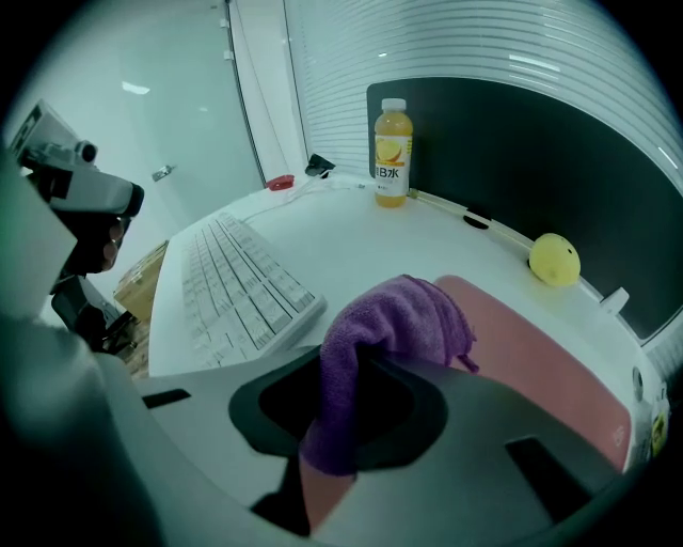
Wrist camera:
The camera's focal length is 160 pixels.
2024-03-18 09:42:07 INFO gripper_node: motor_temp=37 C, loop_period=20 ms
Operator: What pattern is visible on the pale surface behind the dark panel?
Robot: Thin horizontal stripes
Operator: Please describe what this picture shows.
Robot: The picture shows a wide-angle view of a white desk holding a keyboard, a bottle of yellow-orange drink, a small yellow object and a pink mat, with a purple cloth at the gripper in the foreground.
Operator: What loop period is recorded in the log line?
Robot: The recorded loop period is 20 ms.
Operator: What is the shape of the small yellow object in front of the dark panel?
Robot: The small yellow object is rounded, similar to a ball.
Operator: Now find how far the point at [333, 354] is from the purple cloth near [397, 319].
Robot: ~4.4 centimeters.
